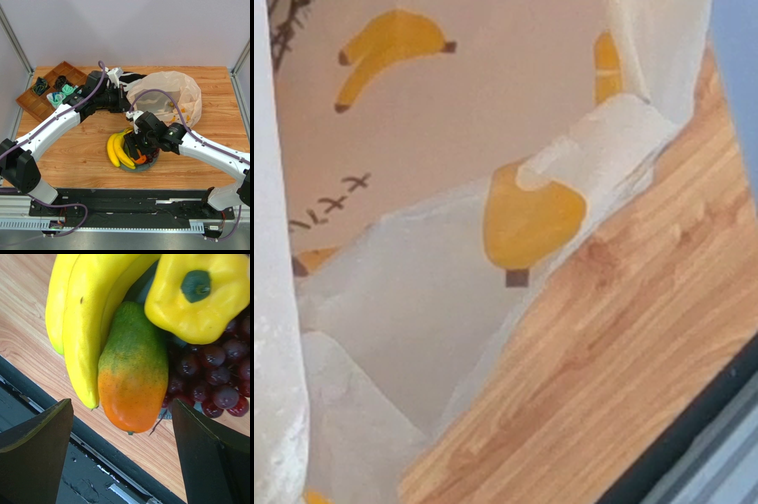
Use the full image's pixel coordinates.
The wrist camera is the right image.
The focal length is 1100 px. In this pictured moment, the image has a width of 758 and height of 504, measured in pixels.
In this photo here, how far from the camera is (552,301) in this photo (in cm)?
56.8

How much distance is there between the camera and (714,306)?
68.0 cm

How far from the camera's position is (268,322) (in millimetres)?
97

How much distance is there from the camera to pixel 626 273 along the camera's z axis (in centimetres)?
61.7

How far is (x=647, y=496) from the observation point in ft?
2.06

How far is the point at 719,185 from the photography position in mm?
692

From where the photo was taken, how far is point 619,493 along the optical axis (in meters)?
0.61

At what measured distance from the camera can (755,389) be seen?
72.8cm
